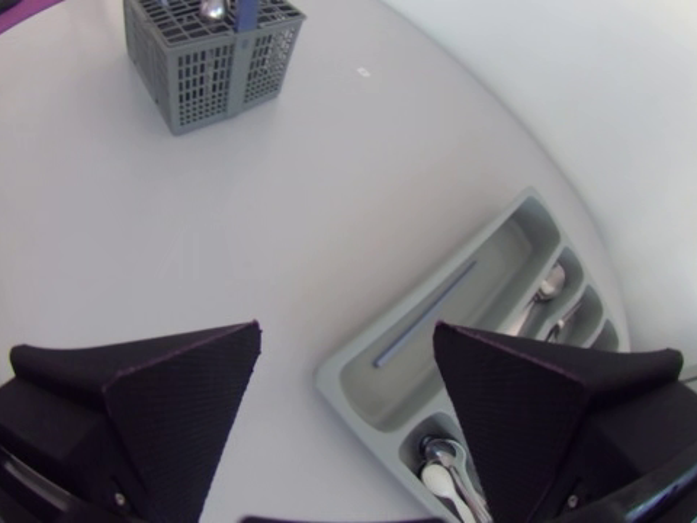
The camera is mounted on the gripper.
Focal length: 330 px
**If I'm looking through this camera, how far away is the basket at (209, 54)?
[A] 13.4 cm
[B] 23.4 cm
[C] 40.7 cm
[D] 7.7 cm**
[B]

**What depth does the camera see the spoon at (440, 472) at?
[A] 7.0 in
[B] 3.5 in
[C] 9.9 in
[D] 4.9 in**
[C]

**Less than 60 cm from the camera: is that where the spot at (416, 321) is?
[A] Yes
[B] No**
[A]

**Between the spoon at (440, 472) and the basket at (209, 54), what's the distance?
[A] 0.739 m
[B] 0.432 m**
[B]

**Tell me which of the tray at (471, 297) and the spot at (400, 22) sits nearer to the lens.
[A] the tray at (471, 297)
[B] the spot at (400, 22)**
[A]

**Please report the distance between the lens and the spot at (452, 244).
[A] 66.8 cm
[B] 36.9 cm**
[B]

